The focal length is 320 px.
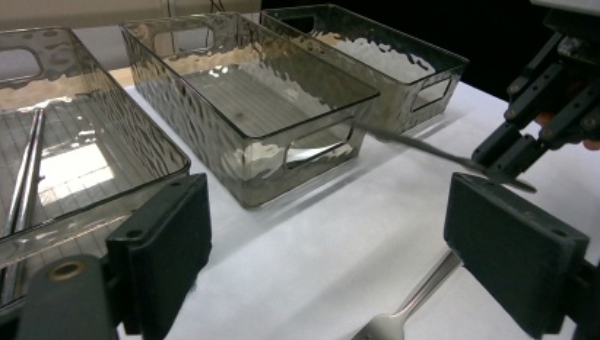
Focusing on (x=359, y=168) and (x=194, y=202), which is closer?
(x=194, y=202)

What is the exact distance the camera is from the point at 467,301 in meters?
0.232

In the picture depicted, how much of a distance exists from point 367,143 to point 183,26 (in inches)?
10.79

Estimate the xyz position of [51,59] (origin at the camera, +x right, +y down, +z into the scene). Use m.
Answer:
(-0.255, -0.114, 0.326)

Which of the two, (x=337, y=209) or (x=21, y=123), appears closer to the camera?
(x=337, y=209)

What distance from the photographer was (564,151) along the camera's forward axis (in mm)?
417

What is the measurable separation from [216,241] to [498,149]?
0.228 meters

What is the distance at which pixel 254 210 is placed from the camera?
27.1 cm

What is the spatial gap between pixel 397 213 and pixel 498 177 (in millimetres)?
89

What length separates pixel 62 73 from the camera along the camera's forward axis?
1.110ft

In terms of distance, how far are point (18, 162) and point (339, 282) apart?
0.289 metres

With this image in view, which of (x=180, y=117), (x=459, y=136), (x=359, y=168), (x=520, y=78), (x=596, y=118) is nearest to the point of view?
(x=596, y=118)

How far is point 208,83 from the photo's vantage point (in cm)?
42.5

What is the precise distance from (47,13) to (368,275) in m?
1.403

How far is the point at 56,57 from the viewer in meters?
0.328

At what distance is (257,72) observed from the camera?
0.445m

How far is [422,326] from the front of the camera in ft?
0.700

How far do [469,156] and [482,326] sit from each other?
8.44 inches

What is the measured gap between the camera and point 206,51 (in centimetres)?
44.0

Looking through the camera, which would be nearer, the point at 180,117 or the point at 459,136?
the point at 180,117

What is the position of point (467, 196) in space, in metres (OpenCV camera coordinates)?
(0.046, 0.007, 0.086)

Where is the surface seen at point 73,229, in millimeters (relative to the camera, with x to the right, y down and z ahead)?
(-115, 30, 161)

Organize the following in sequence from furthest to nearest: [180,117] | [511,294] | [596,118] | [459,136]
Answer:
[459,136]
[180,117]
[596,118]
[511,294]
